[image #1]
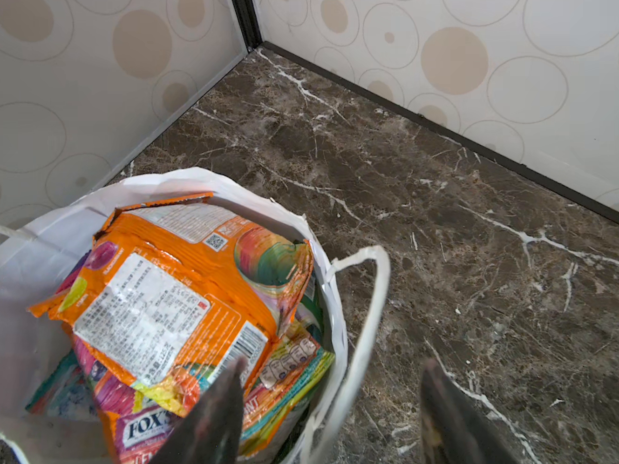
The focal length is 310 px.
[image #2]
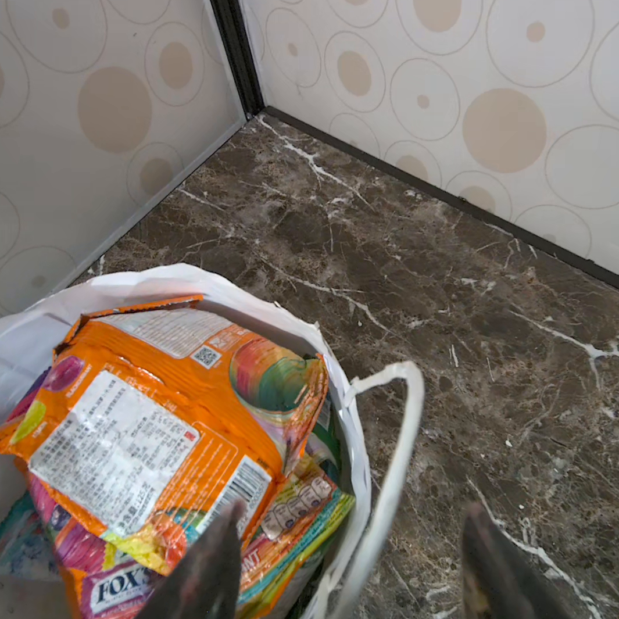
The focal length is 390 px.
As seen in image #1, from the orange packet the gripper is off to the right.
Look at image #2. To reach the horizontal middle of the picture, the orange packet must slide right.
